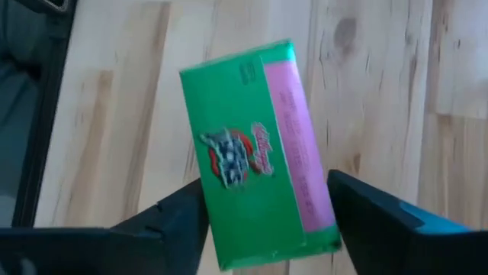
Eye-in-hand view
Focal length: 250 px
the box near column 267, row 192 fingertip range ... 3 cm
